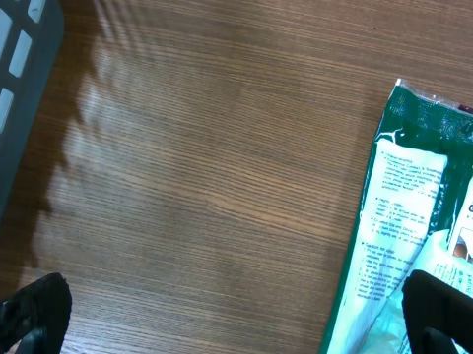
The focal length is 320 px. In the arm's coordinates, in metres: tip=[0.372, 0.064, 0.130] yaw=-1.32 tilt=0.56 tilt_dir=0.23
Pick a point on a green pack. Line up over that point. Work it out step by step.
Green pack: at (456, 171)
Going straight down, the gripper lands at: (229, 243)
Offset right in the picture ~ 0.165 m
Offset up in the picture ~ 0.054 m
Picture right, in the arm's axes = (cos(yaw), sin(yaw)) = (cos(-1.32), sin(-1.32)) = (0.248, -0.969)
Picture up, in the arm's axes = (-sin(yaw), cos(yaw)) = (0.969, 0.248)
Move = offset right * picture right + offset up * picture up = 0.165 * (0.248, -0.969) + 0.054 * (0.969, 0.248) = (0.093, -0.146) m
Target = tip + move = (0.372, 0.064) + (0.093, -0.146) = (0.465, -0.082) m
Distance to move = sqrt(0.093**2 + (-0.146)**2) = 0.173 m
Lined up before moving (within 0.02 m)? 0.173 >= 0.02, so no
